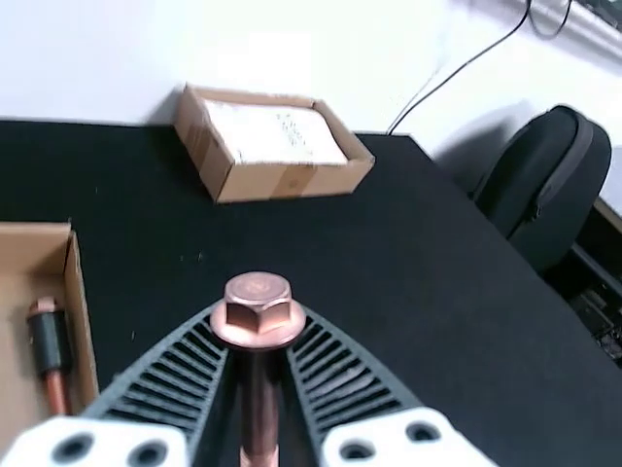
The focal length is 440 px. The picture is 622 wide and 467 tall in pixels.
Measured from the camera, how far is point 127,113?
1.413 ft

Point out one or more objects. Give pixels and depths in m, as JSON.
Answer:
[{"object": "copper bolt", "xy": [258, 309], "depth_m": 0.100}]

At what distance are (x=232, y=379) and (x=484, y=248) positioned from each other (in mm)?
534

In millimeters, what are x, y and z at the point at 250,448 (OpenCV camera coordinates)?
(-15, 56, 115)

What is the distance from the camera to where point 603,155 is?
0.777 metres

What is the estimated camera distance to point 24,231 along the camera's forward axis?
267 mm

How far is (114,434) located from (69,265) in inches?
9.58

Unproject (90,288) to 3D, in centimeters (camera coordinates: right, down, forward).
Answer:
(-15.3, 3.9, 30.7)

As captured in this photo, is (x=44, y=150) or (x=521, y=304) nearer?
(x=44, y=150)

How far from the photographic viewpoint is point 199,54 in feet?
1.388

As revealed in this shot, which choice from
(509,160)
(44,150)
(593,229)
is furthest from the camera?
(593,229)

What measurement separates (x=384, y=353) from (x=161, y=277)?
0.195 m

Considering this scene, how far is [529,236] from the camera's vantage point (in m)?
0.851

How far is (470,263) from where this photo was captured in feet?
1.762

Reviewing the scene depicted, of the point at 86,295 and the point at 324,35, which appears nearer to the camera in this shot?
the point at 86,295

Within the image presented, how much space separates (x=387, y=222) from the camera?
52.2cm

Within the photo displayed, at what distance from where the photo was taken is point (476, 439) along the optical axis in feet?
1.167

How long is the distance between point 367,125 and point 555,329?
1.188ft
